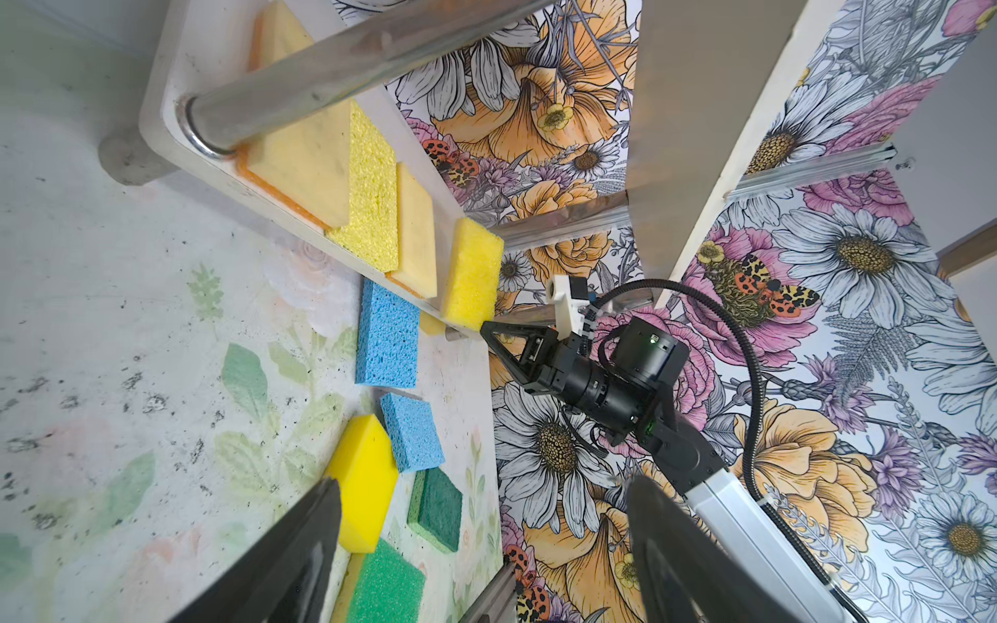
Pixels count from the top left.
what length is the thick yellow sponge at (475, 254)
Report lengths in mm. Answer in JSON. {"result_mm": 123}
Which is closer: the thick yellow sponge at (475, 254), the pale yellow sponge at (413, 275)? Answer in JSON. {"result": "pale yellow sponge"}
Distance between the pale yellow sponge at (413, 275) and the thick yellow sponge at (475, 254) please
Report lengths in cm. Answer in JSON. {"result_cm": 12.4}
